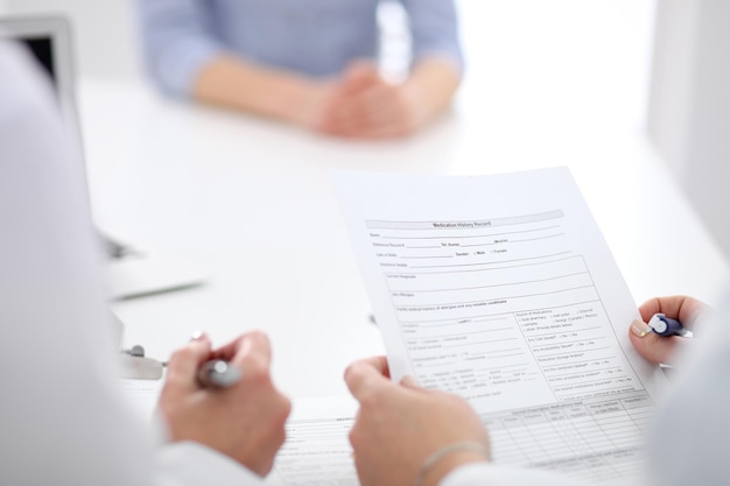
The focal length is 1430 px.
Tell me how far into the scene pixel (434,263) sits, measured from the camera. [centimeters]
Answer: 111.1cm.
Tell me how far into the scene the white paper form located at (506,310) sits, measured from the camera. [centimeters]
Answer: 110.8cm.
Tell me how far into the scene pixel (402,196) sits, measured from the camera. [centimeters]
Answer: 114.1cm.
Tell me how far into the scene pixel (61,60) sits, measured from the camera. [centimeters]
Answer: 145.8cm.
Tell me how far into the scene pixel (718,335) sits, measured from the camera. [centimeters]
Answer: 85.5cm.
